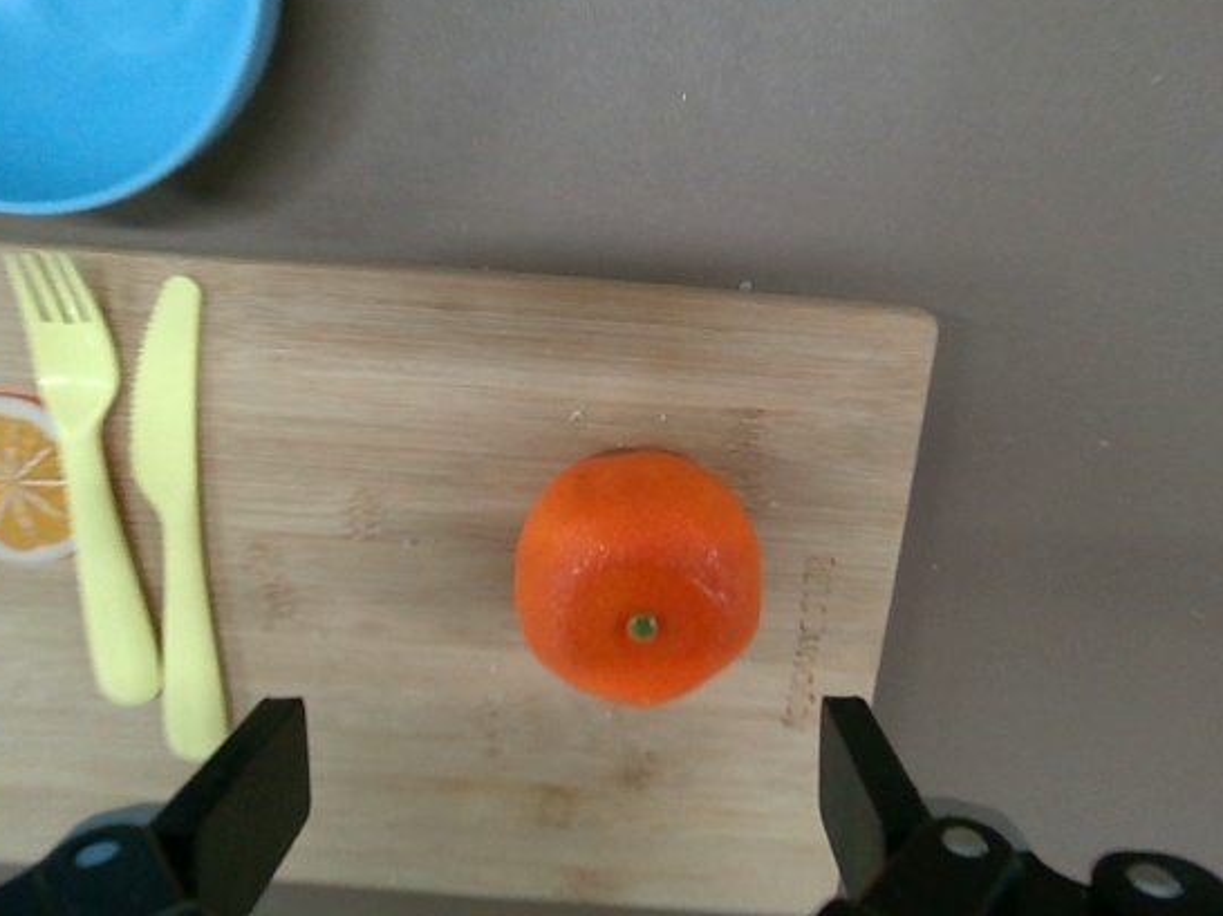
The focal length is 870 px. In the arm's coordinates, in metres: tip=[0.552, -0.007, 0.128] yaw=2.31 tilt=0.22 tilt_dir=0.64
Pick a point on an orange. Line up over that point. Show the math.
Orange: pixel (641, 576)
Going straight down, the gripper lands at: (588, 537)
Error right in the picture ≈ 0.015 m
Error up in the picture ≈ -0.009 m
Picture right, in the arm's axes = (cos(yaw), sin(yaw)) = (cos(2.31), sin(2.31)) = (-0.674, 0.739)
Picture up, in the arm's axes = (-sin(yaw), cos(yaw)) = (-0.739, -0.674)
Move = error right × picture right + error up × picture up = 0.015 × (-0.674, 0.739) + (-0.009) × (-0.739, -0.674) = (-0.003, 0.017) m
Target = tip + move = (0.552, -0.007) + (-0.003, 0.017) = (0.549, 0.010) m
Distance to move = √((-0.003)² + 0.017²) = 0.017 m
Already lined up (within 0.02 m)? 0.017 < 0.02, so yes
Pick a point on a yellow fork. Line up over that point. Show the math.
Yellow fork: pixel (95, 520)
Going straight down, the gripper lands at: (588, 537)
Error right in the picture ≈ -0.165 m
Error up in the picture ≈ -0.015 m
Picture right, in the arm's axes = (cos(yaw), sin(yaw)) = (cos(2.31), sin(2.31)) = (-0.674, 0.739)
Picture up, in the arm's axes = (-sin(yaw), cos(yaw)) = (-0.739, -0.674)
Move = error right × picture right + error up × picture up = -0.165 × (-0.674, 0.739) + (-0.015) × (-0.739, -0.674) = (0.122, -0.112) m
Target = tip + move = (0.552, -0.007) + (0.122, -0.112) = (0.674, -0.119) m
Distance to move = √(0.122² + (-0.112)²) = 0.166 m
Already lined up (within 0.02 m)? 0.166 ≥ 0.02, so no
